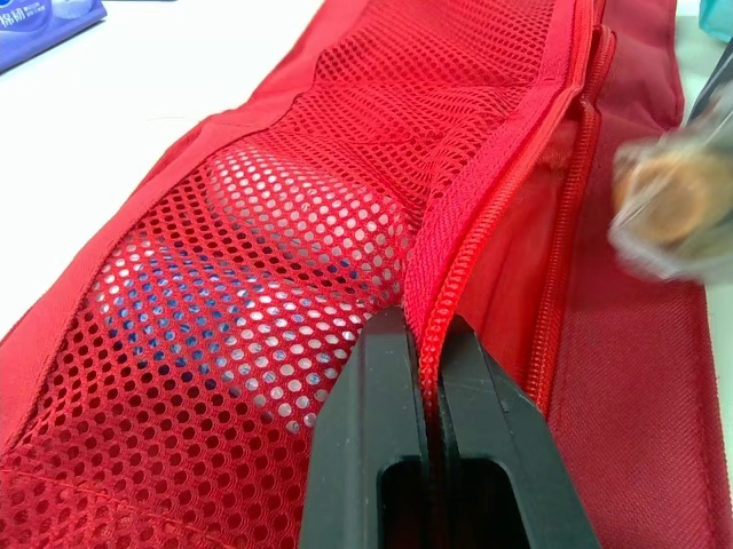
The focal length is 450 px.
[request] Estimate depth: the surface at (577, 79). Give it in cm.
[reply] 13.2 centimeters.
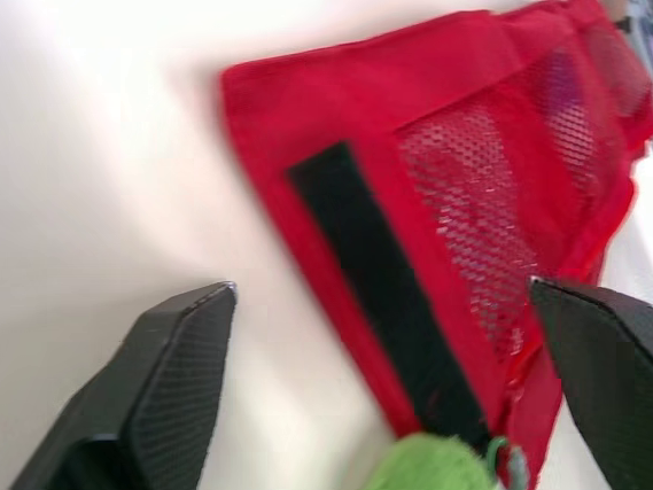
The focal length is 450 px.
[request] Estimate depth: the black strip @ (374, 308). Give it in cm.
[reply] 11.9 centimeters.
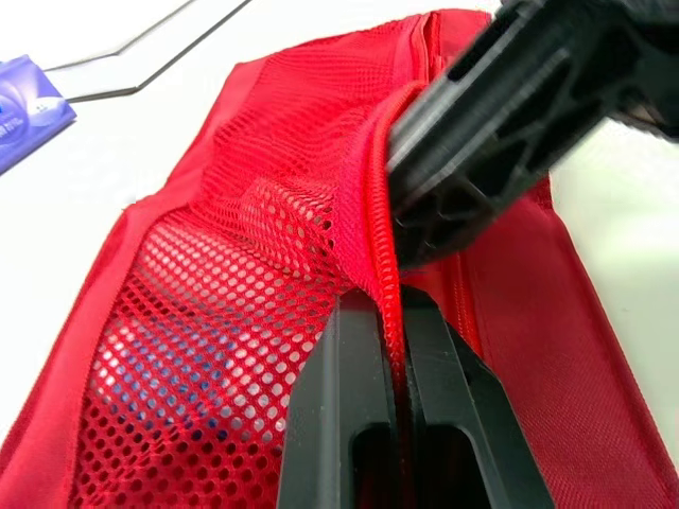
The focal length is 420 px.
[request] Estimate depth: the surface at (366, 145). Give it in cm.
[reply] 9.3 centimeters.
